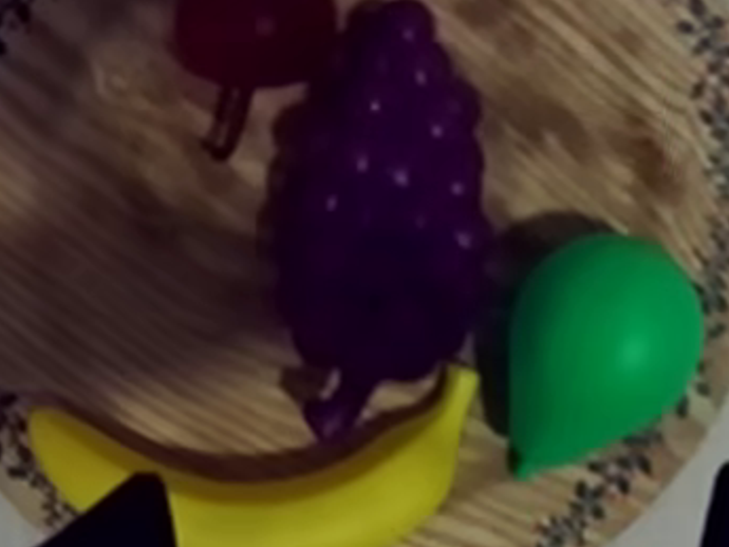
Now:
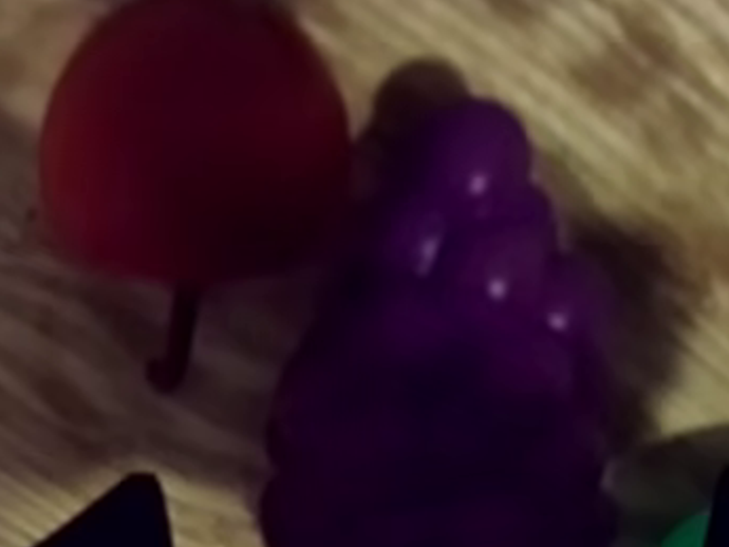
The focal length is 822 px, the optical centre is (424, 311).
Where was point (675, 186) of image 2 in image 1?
[516, 72]
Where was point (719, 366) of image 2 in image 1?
[552, 186]
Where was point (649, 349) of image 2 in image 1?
[506, 172]
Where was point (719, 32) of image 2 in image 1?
out of view
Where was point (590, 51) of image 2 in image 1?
out of view
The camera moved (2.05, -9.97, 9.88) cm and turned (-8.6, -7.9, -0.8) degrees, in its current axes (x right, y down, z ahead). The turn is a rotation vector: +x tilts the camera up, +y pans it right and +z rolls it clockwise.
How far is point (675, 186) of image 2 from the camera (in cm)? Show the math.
In image 1: (516, 72)
Lens distortion: too large to triangulate
Depth ≈ 15.9 cm
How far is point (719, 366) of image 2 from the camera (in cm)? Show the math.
In image 1: (552, 186)
Lens distortion: too large to triangulate
Depth ≈ 17.5 cm
